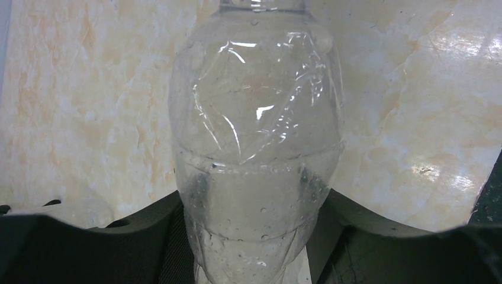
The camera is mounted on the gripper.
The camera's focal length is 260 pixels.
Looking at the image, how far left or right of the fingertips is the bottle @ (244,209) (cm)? 0.4 cm left
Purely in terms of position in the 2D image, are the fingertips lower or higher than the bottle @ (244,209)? higher
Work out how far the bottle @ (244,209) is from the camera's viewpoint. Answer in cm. around 10.1 cm
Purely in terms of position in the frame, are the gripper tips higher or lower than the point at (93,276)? higher
